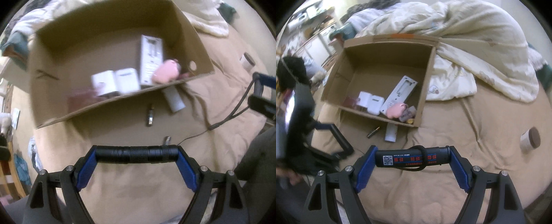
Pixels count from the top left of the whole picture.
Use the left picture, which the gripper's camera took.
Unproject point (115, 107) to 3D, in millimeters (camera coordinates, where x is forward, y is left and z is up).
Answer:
(198, 40, 17)

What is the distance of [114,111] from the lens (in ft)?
0.645

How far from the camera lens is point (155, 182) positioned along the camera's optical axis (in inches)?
6.46

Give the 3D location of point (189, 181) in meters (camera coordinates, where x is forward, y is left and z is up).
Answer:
(0.068, -0.044, -0.053)

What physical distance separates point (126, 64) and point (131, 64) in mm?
12

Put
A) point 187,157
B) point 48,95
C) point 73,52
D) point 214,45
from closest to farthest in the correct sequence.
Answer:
1. point 187,157
2. point 48,95
3. point 73,52
4. point 214,45

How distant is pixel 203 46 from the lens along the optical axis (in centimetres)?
12.3

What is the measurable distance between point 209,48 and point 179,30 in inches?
7.17

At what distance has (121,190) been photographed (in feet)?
0.525

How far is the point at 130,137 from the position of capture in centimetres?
18.6

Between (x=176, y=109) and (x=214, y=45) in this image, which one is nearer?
(x=176, y=109)

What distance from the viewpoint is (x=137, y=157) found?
0.324 feet

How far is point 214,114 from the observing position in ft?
0.630

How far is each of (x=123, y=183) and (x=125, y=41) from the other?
0.295 meters

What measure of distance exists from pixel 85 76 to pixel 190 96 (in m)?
0.225

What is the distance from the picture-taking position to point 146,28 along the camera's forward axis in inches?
7.91

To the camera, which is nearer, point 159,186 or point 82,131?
point 159,186
